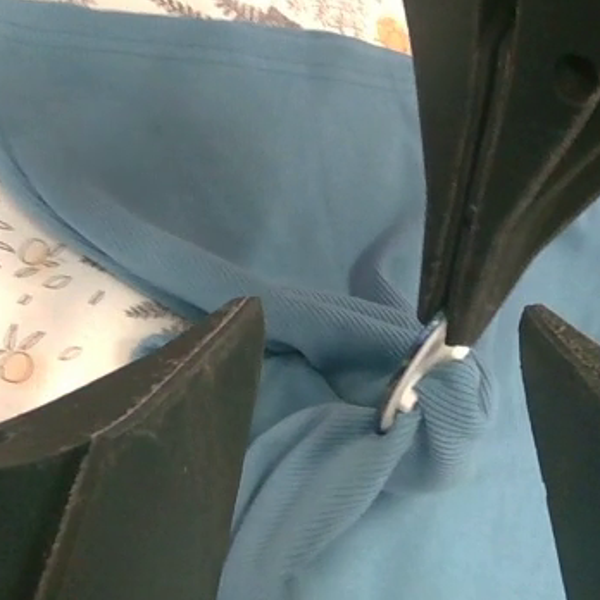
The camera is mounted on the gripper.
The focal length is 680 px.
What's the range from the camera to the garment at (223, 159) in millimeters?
Around 244 millimetres
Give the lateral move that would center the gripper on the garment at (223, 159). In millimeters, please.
Left: 61 millimetres
